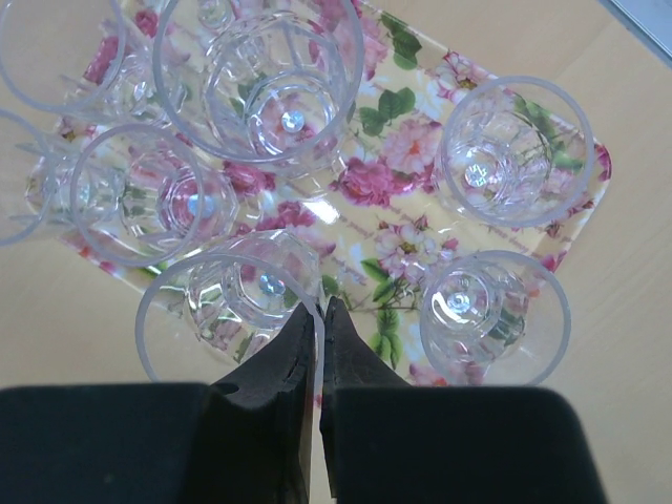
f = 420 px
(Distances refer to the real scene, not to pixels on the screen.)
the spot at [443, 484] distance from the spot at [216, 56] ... 27.5 cm
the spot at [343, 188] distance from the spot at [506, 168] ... 9.6 cm
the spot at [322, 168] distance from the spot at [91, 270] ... 16.4 cm
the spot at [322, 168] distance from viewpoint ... 25.0 cm
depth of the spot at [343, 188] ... 24.9 cm
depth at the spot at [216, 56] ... 25.2 cm
